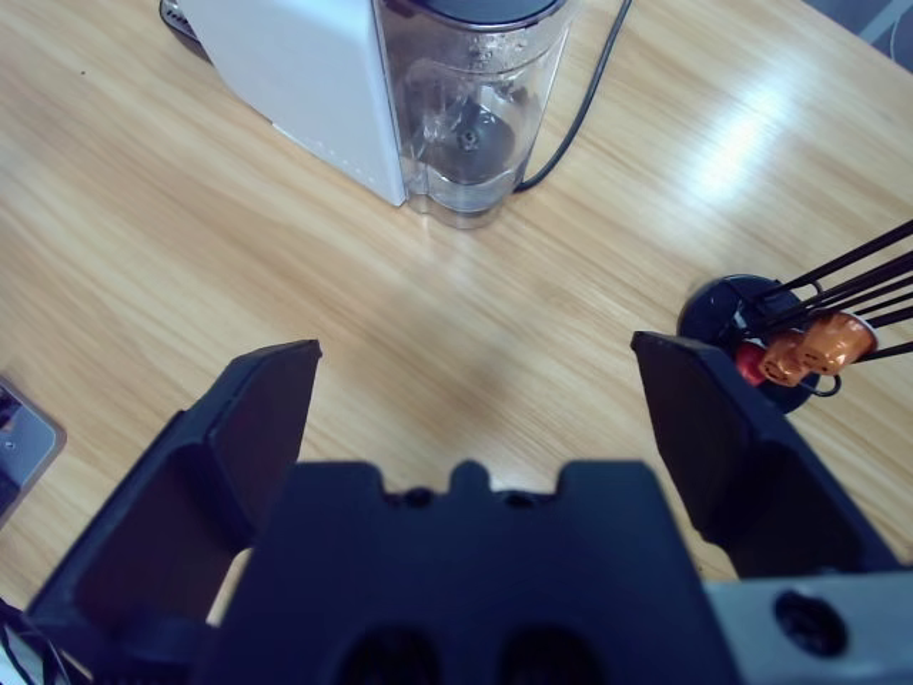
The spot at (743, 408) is 23 cm above the work surface.
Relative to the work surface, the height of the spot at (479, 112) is 12 cm.
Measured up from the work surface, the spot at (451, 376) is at 0 cm.
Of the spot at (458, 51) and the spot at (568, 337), the spot at (568, 337) is lower.
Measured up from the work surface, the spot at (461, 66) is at 15 cm.
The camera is 31 cm above the work surface.
